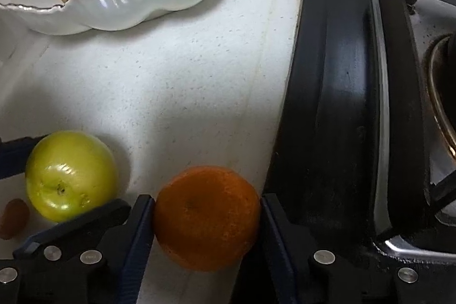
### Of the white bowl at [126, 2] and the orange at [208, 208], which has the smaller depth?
Comparing the white bowl at [126, 2] and the orange at [208, 208], the smaller distance from the camera belongs to the orange.

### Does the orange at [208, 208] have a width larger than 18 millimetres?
Yes

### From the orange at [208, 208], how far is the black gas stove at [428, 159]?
The orange at [208, 208] and the black gas stove at [428, 159] sit about 86 millimetres from each other.

